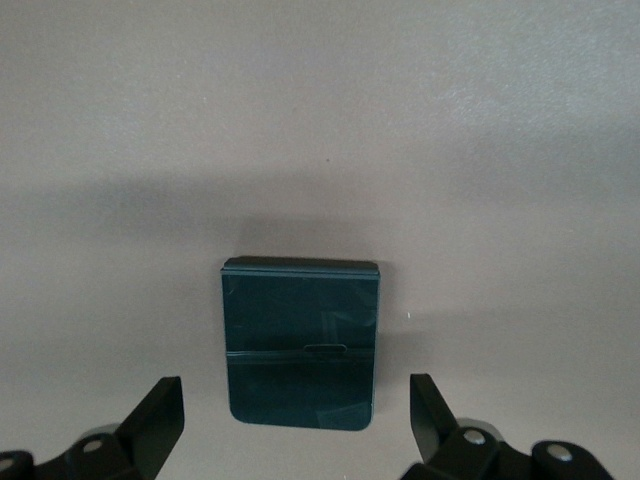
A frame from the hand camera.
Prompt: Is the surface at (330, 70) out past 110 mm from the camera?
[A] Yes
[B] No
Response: A

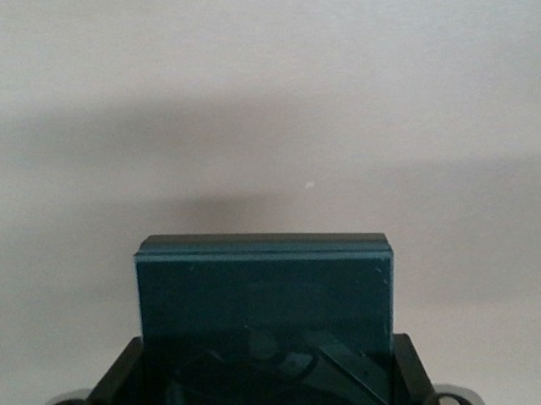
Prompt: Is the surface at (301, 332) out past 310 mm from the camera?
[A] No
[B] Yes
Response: A

